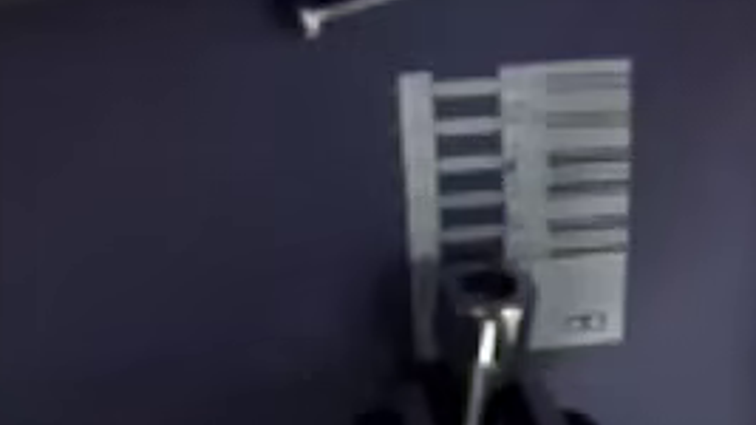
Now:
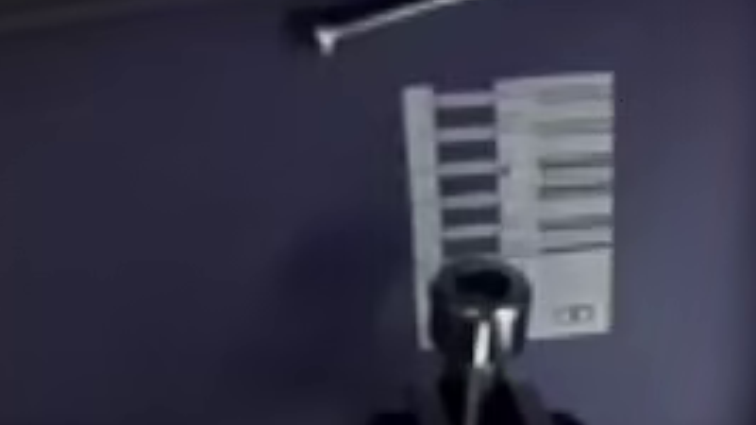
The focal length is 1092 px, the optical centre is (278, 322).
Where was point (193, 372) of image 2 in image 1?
[170, 385]
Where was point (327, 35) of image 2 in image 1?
[312, 17]
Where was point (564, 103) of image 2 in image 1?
[577, 92]
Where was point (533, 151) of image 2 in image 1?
[542, 145]
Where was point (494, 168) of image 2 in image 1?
[498, 163]
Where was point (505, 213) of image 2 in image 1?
[510, 212]
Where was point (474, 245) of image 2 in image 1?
[476, 245]
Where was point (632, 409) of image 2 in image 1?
[647, 421]
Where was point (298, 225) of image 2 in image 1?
[283, 225]
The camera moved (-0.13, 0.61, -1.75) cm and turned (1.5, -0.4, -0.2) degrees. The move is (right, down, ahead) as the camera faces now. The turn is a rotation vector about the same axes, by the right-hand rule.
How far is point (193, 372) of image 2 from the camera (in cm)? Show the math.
Match in image 1: (170, 385)
Lens distortion: small
Without the rotation = (170, 385) rotated by (-1.5, 0.4, 0.2) degrees = (177, 413)
Shift in y = 413 - 372 = 41 px
Pixels from centre = 413 - 322 = 91 px
Depth = (focal length * move down - pixels from centre * move ahead) / shift = (1092 * 0.61 - 91 * (-1.75)) / 41 = (666.12 - (-159.25)) / 41 = 825.37 / 41 = 20.1 cm
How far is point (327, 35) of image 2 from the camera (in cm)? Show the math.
Match in image 1: (312, 17)
Lens distortion: too large to triangulate
Depth by eye ~ 16.5 cm
